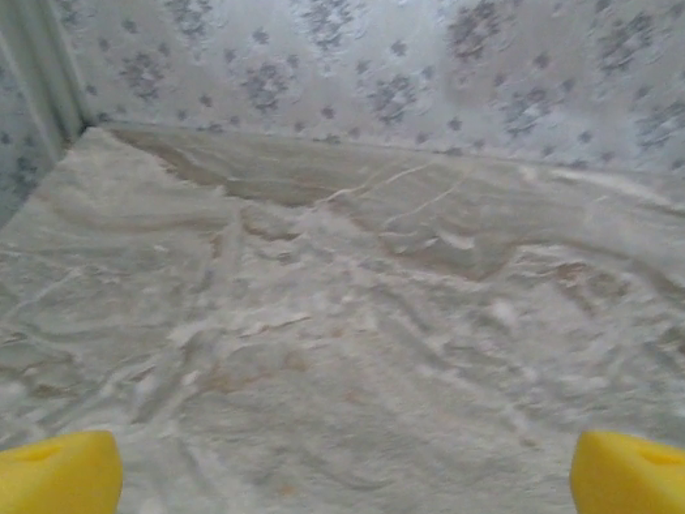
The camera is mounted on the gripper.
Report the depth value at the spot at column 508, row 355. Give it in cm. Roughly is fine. Maybe 31 cm.
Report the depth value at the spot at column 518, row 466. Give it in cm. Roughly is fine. Maybe 27 cm.
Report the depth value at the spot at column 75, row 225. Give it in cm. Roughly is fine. Maybe 38 cm.
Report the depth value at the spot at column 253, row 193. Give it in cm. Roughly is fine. Maybe 42 cm.
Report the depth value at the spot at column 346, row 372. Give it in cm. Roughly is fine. Maybe 30 cm.
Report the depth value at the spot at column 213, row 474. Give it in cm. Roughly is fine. Maybe 26 cm.
